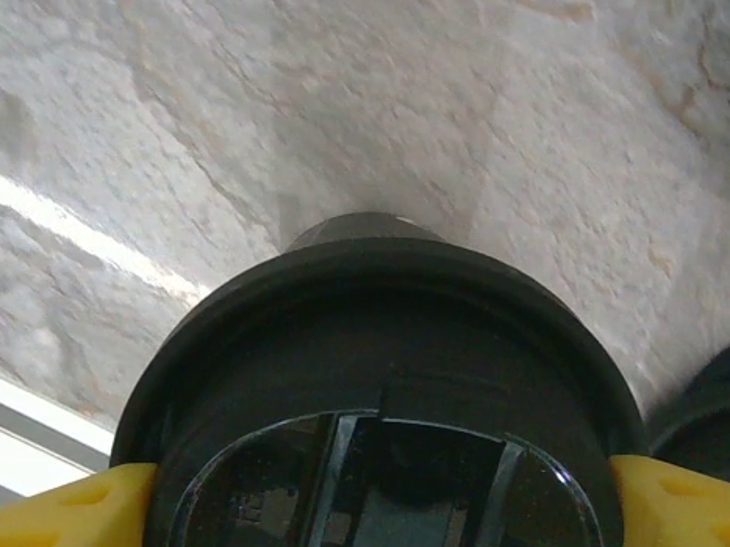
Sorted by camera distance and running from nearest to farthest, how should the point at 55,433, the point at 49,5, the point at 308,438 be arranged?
the point at 308,438, the point at 49,5, the point at 55,433

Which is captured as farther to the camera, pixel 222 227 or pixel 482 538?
pixel 222 227

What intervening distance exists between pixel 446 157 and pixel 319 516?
13.7 cm

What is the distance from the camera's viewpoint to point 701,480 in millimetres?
81

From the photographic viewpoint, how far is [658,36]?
188 mm

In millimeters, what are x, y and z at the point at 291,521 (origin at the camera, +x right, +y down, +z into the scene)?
(-10, 34, 84)

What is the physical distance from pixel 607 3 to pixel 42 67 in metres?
0.175

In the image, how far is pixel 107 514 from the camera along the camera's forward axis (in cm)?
7.7

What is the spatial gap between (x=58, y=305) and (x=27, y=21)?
89mm

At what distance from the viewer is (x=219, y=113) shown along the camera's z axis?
7.51 inches

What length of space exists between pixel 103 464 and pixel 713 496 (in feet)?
0.667

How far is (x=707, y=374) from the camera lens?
0.214m

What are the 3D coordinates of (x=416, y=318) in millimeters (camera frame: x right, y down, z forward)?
(7, 6, 86)

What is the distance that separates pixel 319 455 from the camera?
0.080 metres

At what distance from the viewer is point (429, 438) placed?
80 mm

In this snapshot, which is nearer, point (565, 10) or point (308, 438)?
point (308, 438)

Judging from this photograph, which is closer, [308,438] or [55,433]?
[308,438]

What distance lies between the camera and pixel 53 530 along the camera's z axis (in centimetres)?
7.2

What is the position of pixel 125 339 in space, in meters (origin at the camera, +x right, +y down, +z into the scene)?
(-0.081, 0.022, 0.208)

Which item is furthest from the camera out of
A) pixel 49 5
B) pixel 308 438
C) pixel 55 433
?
pixel 55 433

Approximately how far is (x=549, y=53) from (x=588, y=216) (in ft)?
0.178

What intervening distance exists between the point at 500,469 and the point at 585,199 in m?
0.141

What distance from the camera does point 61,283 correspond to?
0.203 m
